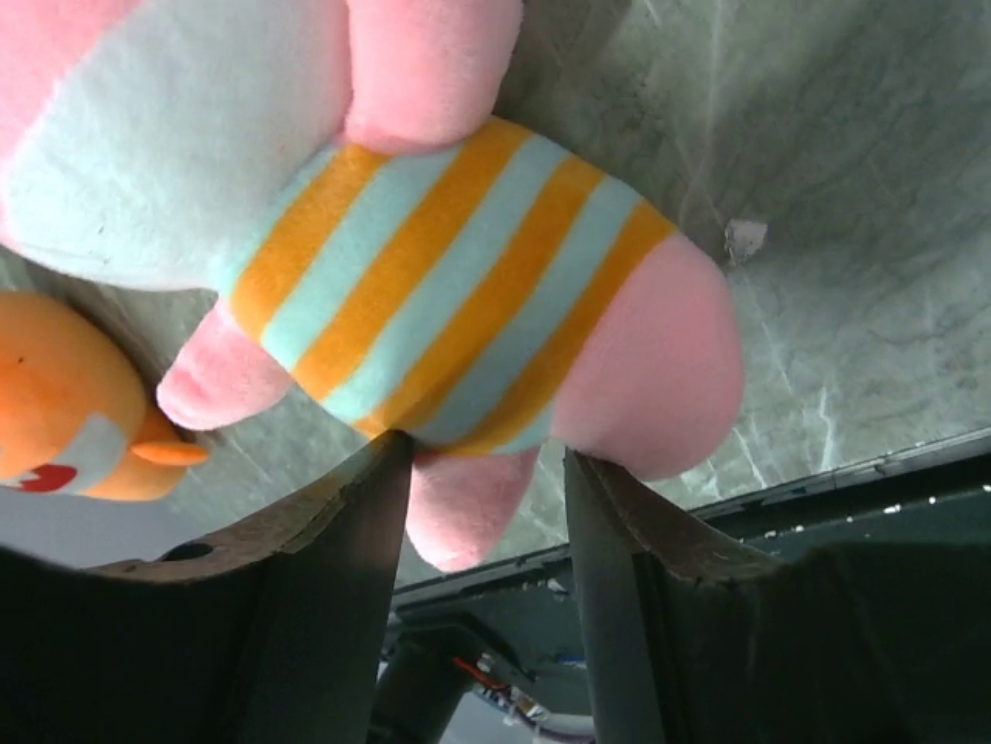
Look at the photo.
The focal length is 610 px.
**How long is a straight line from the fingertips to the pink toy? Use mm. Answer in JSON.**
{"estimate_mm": 91}

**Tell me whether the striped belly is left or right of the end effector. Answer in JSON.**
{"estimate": "left"}

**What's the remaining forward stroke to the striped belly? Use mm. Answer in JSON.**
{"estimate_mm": 7}

